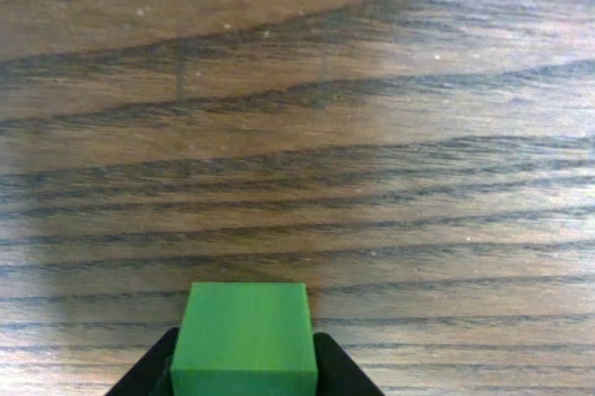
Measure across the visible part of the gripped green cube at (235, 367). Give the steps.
Real span ≈ 2.5 cm
Endpoints: (171, 367), (315, 367)
Apparent span = 315 - 171 = 144 px
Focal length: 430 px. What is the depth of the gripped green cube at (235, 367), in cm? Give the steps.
Depth = focal length * real span / apparent span = 430 * 2.5 / 144 = 7.5 cm
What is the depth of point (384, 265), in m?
0.095
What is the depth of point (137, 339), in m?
0.106
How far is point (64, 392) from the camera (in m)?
0.116
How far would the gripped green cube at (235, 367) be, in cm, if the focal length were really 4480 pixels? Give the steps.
Depth = focal length * real span / apparent span = 4480 * 2.5 / 144 = 77.8 cm
